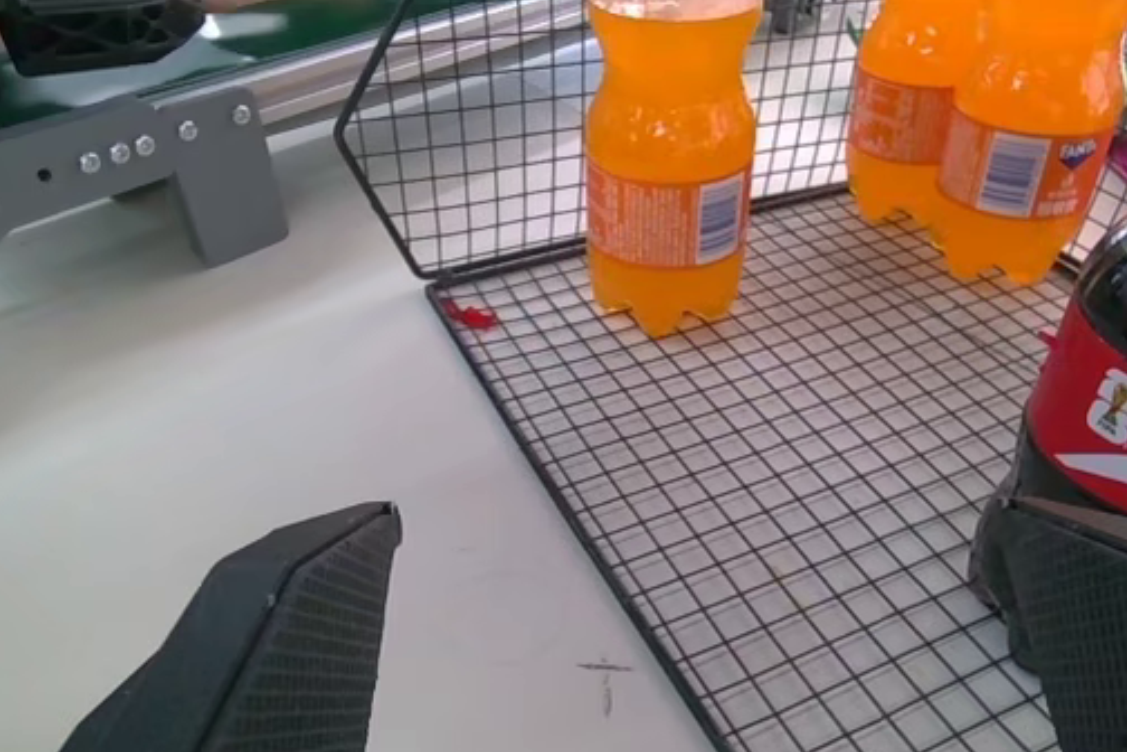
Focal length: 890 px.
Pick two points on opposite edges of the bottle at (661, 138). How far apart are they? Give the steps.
True size ≈ 5.7 cm
Edges: (586, 138), (752, 138)
Size in the image = 752 - 586 = 166 px
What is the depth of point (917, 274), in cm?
38.3
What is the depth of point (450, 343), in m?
0.343
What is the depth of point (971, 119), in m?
0.336
